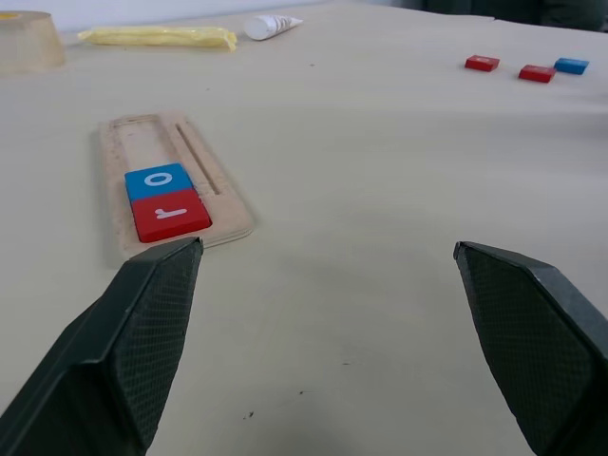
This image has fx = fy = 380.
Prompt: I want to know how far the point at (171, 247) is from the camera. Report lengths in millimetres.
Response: approximately 86 mm

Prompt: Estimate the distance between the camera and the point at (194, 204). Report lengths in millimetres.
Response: approximately 197 mm

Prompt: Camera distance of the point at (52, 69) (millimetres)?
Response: approximately 438 mm

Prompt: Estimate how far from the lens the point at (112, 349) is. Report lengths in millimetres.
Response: approximately 57 mm

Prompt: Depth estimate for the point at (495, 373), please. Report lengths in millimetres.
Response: approximately 83 mm

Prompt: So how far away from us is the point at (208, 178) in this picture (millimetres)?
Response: approximately 231 mm

